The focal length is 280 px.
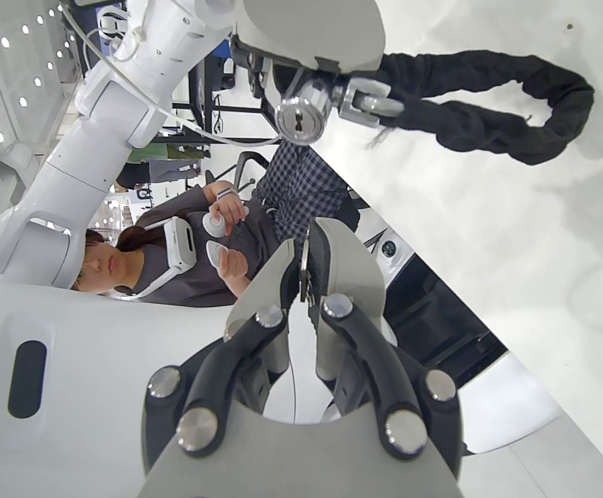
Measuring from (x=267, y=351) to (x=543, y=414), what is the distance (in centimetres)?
77.2

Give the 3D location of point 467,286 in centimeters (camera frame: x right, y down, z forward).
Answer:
(21.1, 4.9, 34.2)

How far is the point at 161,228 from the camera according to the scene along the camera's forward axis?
841 millimetres

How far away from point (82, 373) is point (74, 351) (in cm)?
2.4

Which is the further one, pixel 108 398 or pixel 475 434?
pixel 475 434

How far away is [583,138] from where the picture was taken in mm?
214

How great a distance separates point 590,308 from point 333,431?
1.037 ft

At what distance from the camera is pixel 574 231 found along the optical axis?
0.234m

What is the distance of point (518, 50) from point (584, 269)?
0.736 feet

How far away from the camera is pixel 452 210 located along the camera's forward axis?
0.343m

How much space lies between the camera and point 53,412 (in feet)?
0.756

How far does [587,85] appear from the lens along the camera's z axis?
193 millimetres

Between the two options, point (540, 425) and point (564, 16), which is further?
point (540, 425)

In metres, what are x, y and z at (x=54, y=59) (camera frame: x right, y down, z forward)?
(-4.524, -3.424, 4.637)

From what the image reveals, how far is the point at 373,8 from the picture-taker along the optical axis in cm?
10.1

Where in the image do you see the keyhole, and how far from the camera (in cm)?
[299,120], 9.9 cm

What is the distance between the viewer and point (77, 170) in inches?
14.75

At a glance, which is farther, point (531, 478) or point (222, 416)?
point (531, 478)
